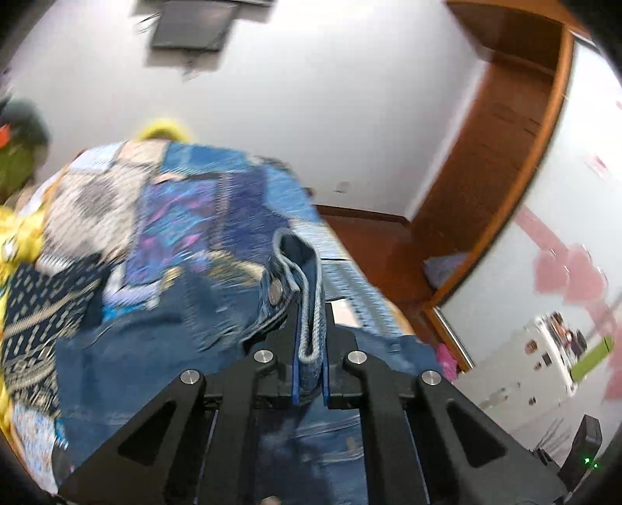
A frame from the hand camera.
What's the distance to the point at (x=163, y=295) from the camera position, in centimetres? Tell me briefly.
The depth of the point at (x=163, y=295) is 25.8 centimetres.
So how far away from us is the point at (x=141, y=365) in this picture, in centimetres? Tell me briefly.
The range from the camera to the point at (x=141, y=365) is 20.3 centimetres.
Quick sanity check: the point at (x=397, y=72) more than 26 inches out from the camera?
Yep
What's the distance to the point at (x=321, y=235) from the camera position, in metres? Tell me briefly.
The camera is separated from the point at (x=321, y=235) by 0.653 metres.
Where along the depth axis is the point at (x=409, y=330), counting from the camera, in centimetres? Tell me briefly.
The point at (x=409, y=330) is at a depth of 44.7 centimetres.
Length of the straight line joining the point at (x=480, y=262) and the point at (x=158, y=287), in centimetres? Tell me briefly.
From the point at (x=480, y=262) to the point at (x=158, y=287) it is 130.9 centimetres.
